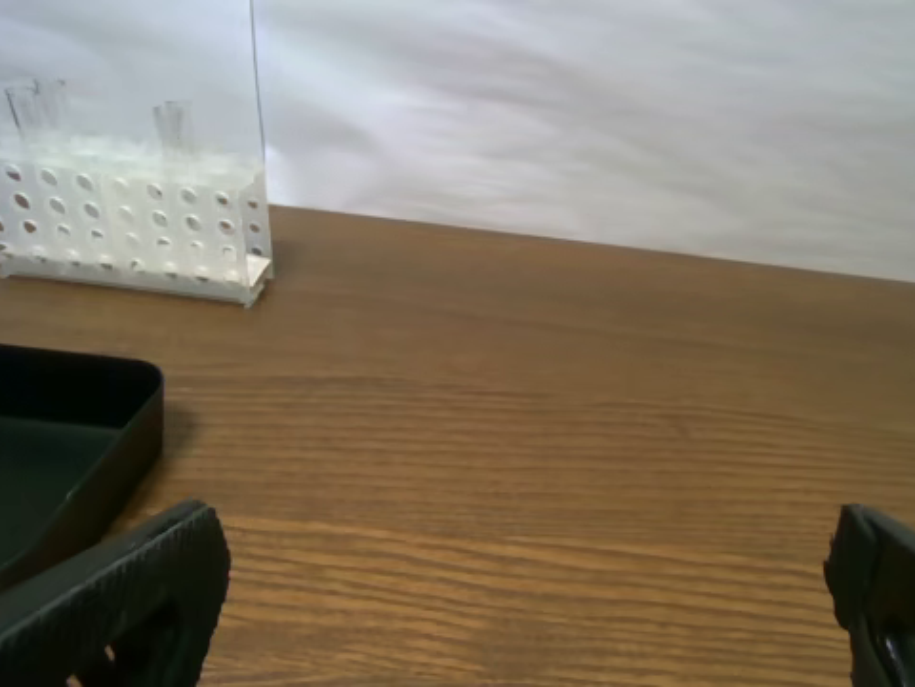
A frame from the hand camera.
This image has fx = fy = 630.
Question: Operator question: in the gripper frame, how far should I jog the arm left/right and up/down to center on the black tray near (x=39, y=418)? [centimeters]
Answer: Go 26.0 cm left and 11.3 cm down.

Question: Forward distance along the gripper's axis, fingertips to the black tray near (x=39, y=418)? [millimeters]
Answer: Close to 192 mm.

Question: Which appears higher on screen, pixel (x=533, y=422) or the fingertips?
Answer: In the picture, pixel (x=533, y=422) appears higher than the fingertips.

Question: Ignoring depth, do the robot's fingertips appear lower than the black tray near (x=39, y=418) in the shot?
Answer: Yes.

